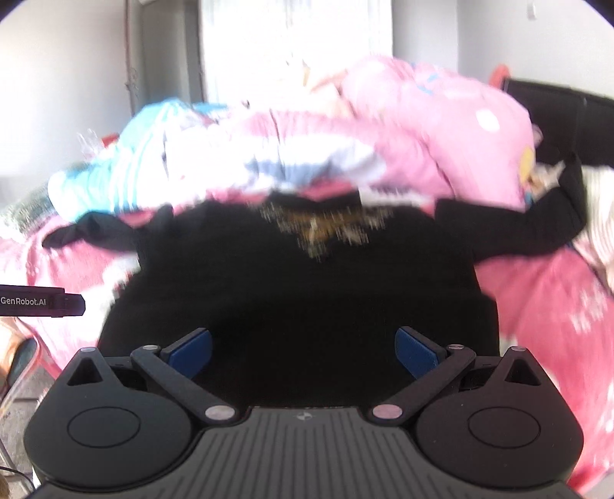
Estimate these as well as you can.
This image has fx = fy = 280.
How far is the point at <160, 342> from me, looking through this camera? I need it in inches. about 9.7 in
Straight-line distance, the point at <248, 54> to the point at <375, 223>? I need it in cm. about 246.6 cm
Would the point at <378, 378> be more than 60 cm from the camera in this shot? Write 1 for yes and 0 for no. 0
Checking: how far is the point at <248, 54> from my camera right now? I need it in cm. about 204.3 cm
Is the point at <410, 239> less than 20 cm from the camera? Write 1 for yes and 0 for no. 0
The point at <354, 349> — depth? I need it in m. about 0.249 m
